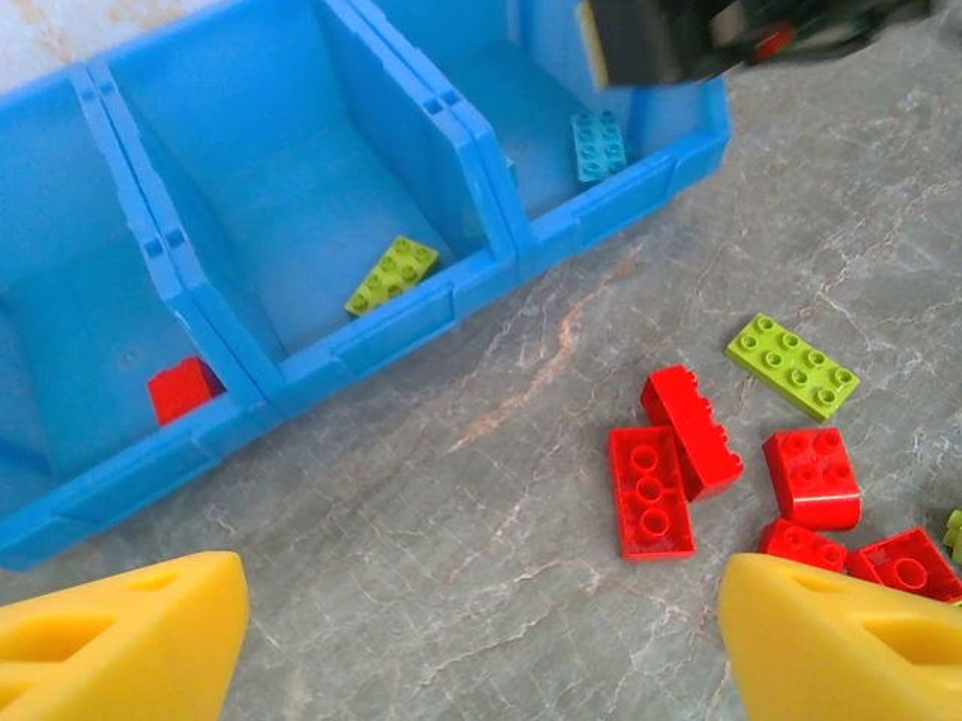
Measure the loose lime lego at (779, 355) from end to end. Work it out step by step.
Real span ≈ 6.3 cm
Edge pixels: (743, 329), (842, 401)
Span in pixels = √((842 - 743)² + (401 - 329)²) = 122 px
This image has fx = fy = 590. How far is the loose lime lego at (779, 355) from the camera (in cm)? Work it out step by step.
Distance = focal length × real span / span in pixels = 590 × 6.3 / 122 = 30.5 cm
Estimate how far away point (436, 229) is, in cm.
40.1
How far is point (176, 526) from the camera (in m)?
0.330
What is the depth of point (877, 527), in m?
0.292
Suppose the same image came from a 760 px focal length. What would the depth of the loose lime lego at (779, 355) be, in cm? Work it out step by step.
Distance = focal length × real span / span in pixels = 760 × 6.3 / 122 = 39.2 cm
